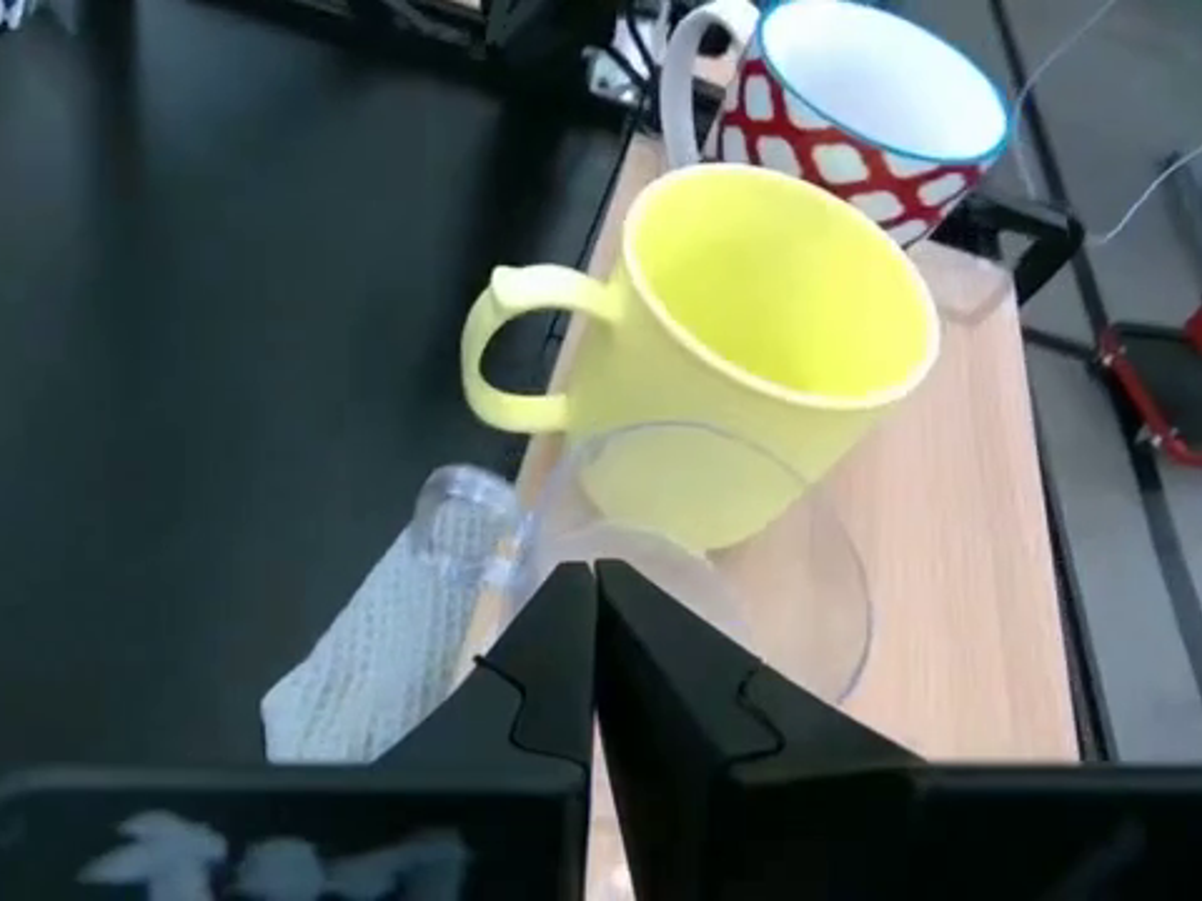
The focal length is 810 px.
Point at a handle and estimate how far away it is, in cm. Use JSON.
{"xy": [524, 289], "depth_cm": 20.2}
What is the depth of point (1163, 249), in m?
2.24
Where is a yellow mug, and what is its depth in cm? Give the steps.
Position in the image: (765, 324)
Endpoints: (593, 434), (840, 201)
Apparent span = sqrt((840 - 593)**2 + (434 - 201)**2) = 340 px
Actual span ~ 9.6 cm
Distance from the camera = focal length * actual span / apparent span = 810 * 9.6 / 340 = 22.9 cm
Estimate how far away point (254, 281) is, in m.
0.47
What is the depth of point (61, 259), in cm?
44.8
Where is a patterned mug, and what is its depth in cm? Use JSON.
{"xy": [865, 111], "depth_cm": 22.9}
